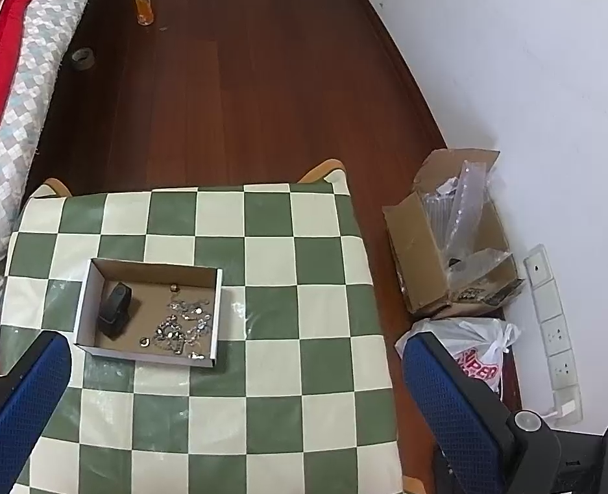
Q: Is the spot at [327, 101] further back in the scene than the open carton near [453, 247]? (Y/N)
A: Y
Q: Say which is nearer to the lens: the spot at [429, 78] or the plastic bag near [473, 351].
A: In the comparison between the spot at [429, 78] and the plastic bag near [473, 351], the closer to the camera is the plastic bag near [473, 351].
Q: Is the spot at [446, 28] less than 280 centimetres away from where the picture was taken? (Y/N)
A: Y
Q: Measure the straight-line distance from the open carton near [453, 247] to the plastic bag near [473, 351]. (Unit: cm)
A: The distance separating the open carton near [453, 247] and the plastic bag near [473, 351] is roughly 33.1 centimetres.
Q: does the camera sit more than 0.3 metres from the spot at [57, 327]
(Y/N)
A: Y
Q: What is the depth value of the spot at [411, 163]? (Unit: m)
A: In camera coordinates, the spot at [411, 163] has a depth of 1.345 metres.
